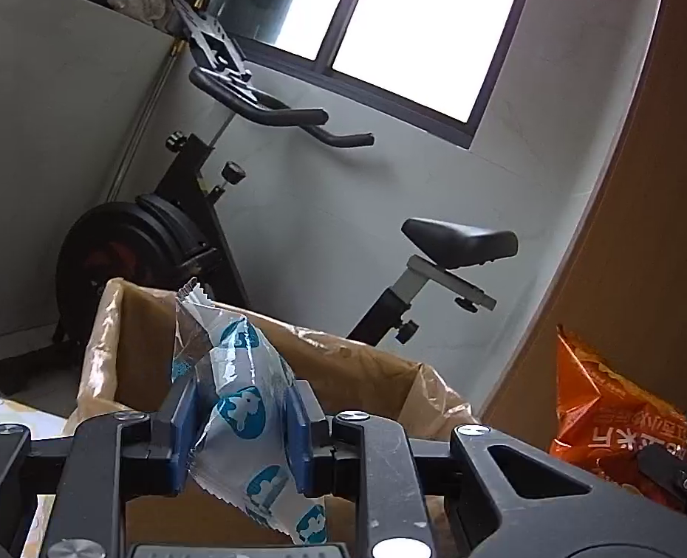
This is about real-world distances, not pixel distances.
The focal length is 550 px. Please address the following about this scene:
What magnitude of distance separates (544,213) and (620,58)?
0.443 meters

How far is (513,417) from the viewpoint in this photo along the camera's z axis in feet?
2.474

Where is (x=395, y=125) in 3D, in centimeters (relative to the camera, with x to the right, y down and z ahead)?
(13.7, -38.0, 135.4)

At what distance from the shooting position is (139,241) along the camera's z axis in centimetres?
124.0

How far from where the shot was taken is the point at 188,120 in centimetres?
148.1

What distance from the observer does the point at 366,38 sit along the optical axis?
59.29 inches

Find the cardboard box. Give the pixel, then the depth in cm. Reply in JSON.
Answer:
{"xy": [397, 390], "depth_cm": 47.6}

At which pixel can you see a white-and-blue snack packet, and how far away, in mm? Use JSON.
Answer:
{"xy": [241, 412], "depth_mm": 126}

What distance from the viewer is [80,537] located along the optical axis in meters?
0.061

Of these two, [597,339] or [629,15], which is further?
[629,15]

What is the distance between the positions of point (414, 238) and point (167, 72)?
0.915 meters

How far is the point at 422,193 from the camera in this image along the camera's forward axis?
134.6cm

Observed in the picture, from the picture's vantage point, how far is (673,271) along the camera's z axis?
0.680m

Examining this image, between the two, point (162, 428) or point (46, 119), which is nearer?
point (162, 428)

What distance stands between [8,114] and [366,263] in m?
0.935

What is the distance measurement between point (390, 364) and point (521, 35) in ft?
3.662

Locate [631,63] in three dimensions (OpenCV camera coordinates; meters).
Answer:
(0.733, -0.511, 1.169)

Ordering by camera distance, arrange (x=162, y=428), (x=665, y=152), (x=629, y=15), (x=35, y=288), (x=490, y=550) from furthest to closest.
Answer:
(x=35, y=288), (x=629, y=15), (x=665, y=152), (x=162, y=428), (x=490, y=550)

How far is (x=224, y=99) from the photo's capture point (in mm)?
957
